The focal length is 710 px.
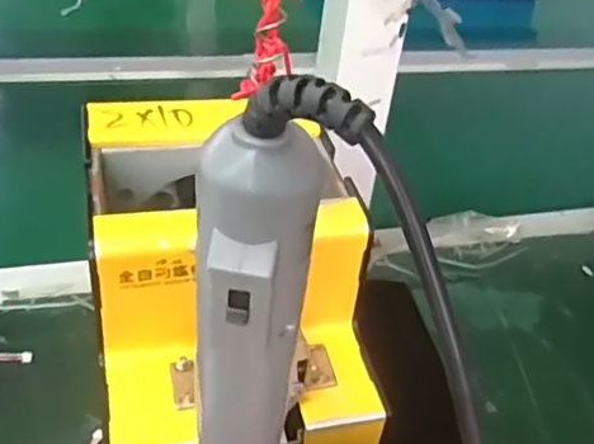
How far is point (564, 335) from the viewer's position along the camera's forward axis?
49.1 centimetres

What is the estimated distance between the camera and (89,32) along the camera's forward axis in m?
1.48

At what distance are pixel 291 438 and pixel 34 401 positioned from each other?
0.550ft

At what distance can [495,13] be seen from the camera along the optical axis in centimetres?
119.4

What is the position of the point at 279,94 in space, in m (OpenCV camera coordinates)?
(-0.004, -0.028, 0.157)

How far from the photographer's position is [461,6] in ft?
3.88

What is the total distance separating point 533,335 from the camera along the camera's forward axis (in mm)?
478

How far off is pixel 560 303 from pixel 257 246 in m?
0.40

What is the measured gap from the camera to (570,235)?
56.3 centimetres

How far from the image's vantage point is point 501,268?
53.1 cm

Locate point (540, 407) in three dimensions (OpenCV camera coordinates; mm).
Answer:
(152, 116, 440)

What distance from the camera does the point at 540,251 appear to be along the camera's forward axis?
0.55 m

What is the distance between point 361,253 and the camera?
0.34 meters

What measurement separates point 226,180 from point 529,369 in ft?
1.15

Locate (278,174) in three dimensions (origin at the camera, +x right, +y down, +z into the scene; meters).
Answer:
(-0.004, -0.012, 0.172)
